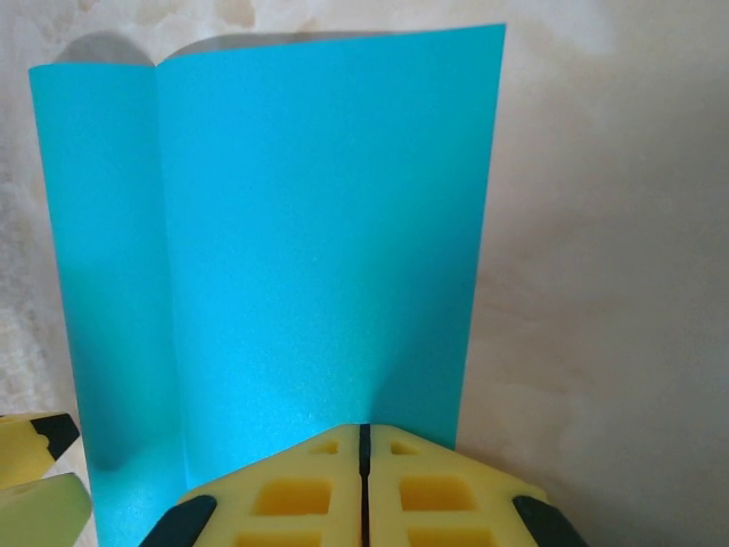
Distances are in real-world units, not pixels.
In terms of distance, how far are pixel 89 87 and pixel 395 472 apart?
12.1 cm

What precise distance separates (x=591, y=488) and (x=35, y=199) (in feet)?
0.781

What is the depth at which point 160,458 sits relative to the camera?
0.489ft

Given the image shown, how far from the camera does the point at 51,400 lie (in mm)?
253

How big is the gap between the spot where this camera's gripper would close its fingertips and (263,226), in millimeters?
53

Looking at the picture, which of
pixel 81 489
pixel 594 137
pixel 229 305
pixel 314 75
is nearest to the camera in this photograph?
pixel 594 137

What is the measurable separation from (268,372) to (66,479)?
0.084 m

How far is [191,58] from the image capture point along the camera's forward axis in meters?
0.104

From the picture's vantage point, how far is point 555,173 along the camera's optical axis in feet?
0.205

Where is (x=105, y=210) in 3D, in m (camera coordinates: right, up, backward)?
(-0.073, 0.019, -0.126)

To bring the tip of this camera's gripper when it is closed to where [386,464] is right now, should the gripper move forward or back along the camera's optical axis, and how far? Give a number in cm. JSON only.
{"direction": "back", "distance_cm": 2.1}

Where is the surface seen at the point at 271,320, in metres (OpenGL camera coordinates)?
(-0.022, -0.010, -0.106)

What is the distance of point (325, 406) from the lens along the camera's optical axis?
0.101 m

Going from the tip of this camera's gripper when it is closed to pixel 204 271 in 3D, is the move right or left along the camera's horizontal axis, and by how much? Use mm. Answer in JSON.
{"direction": "left", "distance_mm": 43}

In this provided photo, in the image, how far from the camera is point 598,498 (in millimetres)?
67

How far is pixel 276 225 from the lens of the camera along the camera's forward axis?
0.098 metres

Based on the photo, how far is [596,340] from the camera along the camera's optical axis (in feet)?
0.207

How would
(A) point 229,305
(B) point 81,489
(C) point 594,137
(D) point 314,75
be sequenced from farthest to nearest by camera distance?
(B) point 81,489
(A) point 229,305
(D) point 314,75
(C) point 594,137

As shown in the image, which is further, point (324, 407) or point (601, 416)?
point (324, 407)

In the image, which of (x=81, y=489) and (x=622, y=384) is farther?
(x=81, y=489)

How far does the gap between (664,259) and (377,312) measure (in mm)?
48

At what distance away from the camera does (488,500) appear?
62mm

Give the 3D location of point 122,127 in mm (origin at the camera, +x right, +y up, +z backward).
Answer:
(-65, 40, -119)

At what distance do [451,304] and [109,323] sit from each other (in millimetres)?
110

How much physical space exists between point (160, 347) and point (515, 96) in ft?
0.402

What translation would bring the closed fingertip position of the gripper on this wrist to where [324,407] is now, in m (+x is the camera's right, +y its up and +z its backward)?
(-0.010, 0.006, -0.008)
